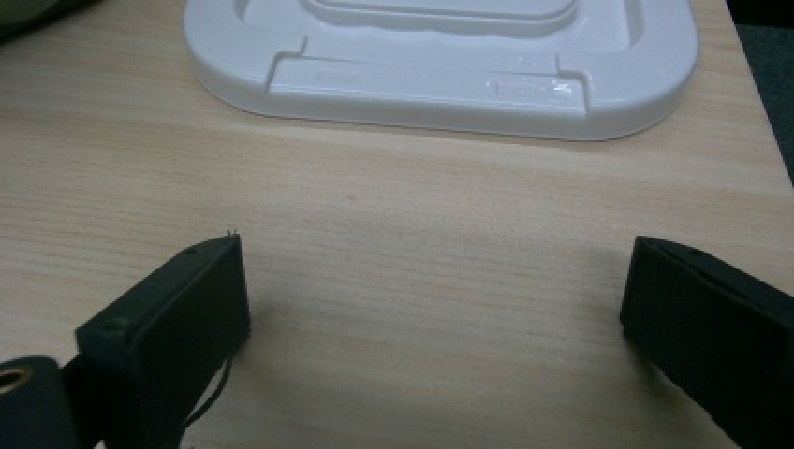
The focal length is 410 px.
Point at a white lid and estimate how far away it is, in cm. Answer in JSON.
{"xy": [566, 70], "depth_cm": 12.1}
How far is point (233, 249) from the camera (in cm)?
7.5
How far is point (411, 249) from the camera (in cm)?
10.8
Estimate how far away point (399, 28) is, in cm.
14.0
